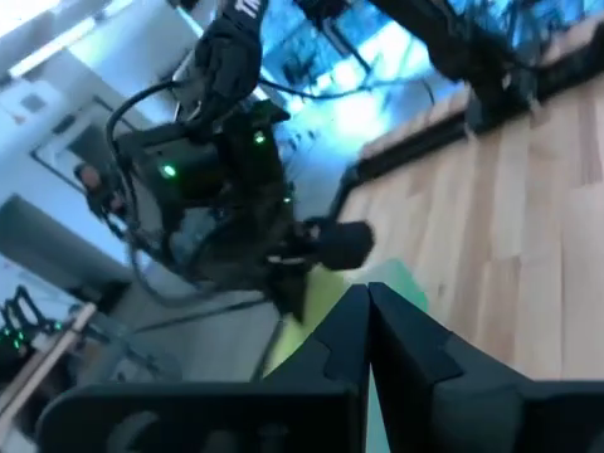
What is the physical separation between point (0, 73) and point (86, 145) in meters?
0.97

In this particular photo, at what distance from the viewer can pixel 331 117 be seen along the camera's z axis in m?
4.71

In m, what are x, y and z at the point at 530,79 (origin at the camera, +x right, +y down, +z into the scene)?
(0.356, -0.229, 0.612)

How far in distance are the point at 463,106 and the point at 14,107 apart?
16.250 ft

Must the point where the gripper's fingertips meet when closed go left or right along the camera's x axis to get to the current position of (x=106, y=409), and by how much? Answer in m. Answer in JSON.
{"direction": "left", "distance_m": 0.034}

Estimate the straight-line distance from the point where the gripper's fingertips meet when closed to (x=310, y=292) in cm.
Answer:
28.5

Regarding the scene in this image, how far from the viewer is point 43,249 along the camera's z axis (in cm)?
460.8

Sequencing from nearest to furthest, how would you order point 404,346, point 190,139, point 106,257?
1. point 404,346
2. point 190,139
3. point 106,257

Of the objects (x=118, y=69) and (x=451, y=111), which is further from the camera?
(x=118, y=69)

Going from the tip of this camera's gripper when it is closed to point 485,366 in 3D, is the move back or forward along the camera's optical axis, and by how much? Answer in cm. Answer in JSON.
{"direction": "back", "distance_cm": 4.9}

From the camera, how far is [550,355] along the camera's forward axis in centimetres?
35.0

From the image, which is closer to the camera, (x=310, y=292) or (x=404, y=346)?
(x=404, y=346)

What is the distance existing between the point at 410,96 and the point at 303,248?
3.32m

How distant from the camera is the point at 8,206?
444.3 cm

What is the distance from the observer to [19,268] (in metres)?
4.51

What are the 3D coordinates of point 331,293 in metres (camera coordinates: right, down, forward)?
(0.030, 0.066, 0.398)

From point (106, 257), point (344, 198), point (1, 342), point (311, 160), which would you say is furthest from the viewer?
point (106, 257)

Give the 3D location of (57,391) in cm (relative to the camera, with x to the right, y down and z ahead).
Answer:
(-168.6, 114.4, 288.7)

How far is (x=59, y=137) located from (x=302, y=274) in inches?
196.48

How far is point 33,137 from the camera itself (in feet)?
14.54

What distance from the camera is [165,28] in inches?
194.33

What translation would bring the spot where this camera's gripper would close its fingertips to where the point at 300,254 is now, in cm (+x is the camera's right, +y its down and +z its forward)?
(-1.8, 0.5, 26.1)

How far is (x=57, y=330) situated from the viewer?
9.668 feet

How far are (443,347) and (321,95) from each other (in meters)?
5.37

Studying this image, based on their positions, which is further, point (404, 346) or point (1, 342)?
point (1, 342)

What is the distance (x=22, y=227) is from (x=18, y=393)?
2482 mm

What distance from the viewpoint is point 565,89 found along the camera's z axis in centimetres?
57.5
